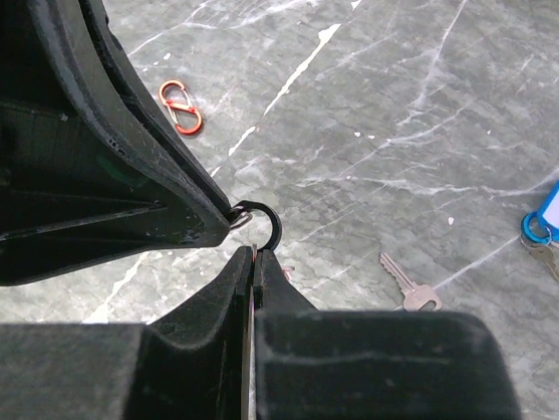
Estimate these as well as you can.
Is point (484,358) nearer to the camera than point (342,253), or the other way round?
point (484,358)
